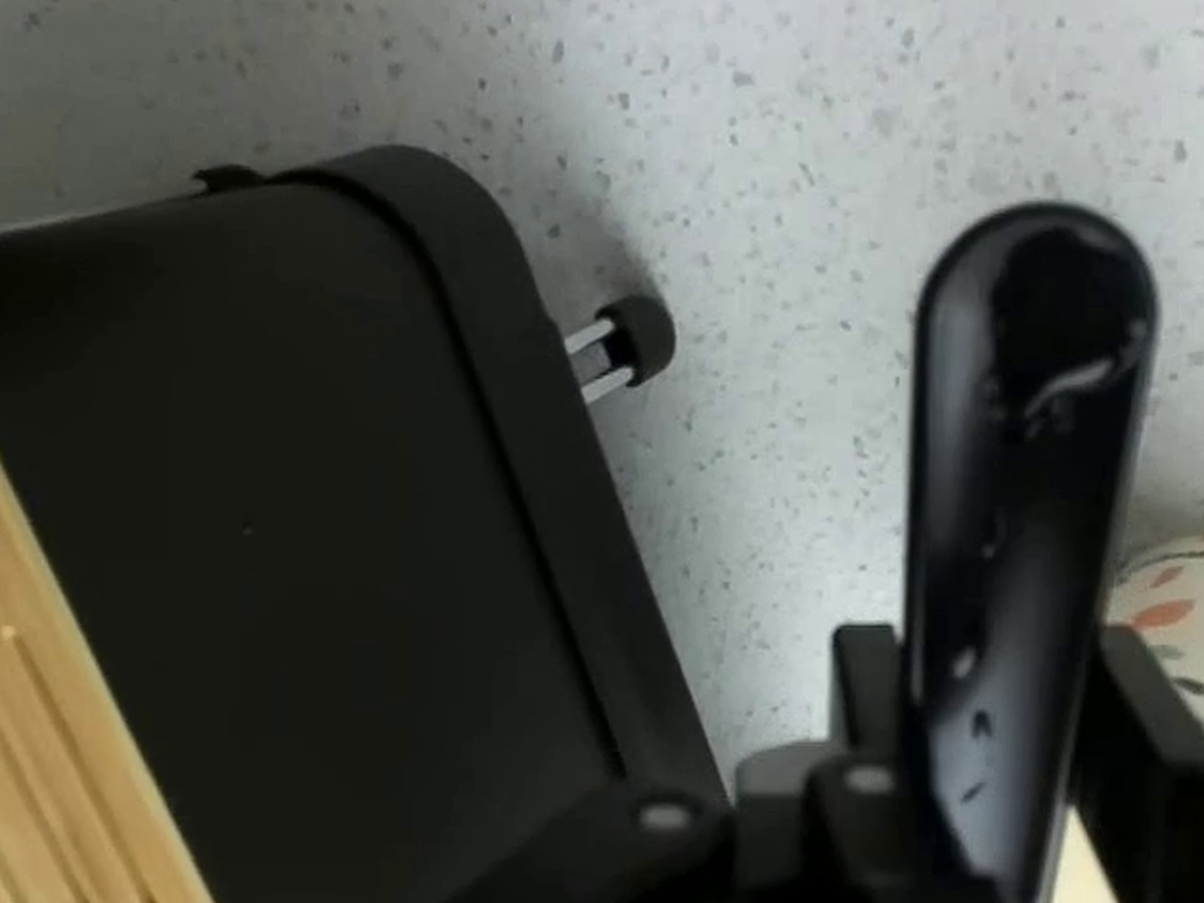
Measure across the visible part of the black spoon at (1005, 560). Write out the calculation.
Actual size ≈ 1.9 cm
Endpoints: (910, 541), (1101, 579)
Apparent size = √((1101 - 910)² + (579 - 541)²) = 195 px
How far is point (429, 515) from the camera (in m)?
0.249
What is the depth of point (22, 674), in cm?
18.7
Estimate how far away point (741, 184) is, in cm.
32.2
